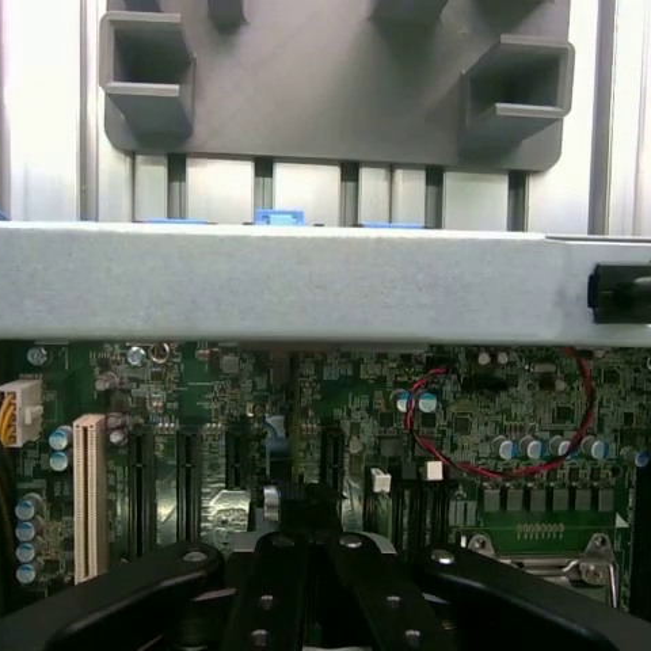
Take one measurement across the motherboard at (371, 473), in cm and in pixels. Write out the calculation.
Physical size ≈ 27.5 cm
Endpoints: (15, 468), (636, 478)
Apparent size = sqrt((636 - 15)^2 + (478 - 468)^2) = 621 px
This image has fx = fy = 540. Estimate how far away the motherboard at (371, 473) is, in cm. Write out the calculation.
Distance from the camera = focal length * physical size / apparent size = 540 * 27.5 / 621 = 23.9 cm
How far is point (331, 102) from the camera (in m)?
0.241
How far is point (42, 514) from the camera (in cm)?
22.6
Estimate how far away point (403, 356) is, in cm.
23.3
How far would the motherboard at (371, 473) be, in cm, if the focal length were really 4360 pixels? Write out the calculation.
Distance from the camera = focal length * physical size / apparent size = 4360 * 27.5 / 621 = 193.1 cm
